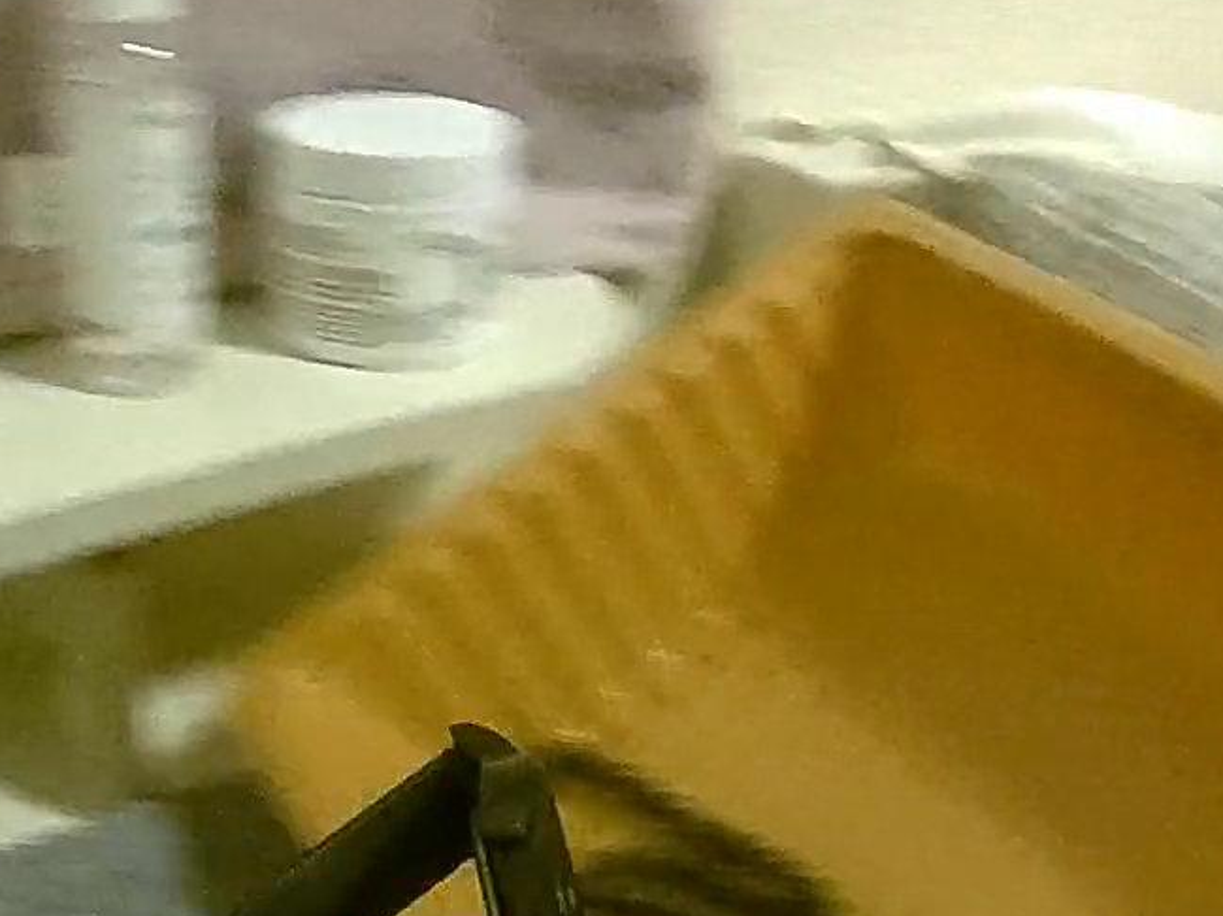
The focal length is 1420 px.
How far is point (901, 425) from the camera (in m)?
0.369
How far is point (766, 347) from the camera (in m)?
0.347
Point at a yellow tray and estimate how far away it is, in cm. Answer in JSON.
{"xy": [922, 566], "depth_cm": 36.5}
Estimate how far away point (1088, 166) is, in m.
0.426
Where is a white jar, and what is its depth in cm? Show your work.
Position in the image: (389, 200)
Edges: (264, 229), (513, 229)
Size in the image = 513 − 264 = 249 px
Actual size ≈ 6.1 cm
Distance from the camera = focal length × actual size / size in the image = 1420 × 6.1 / 249 = 34.8 cm
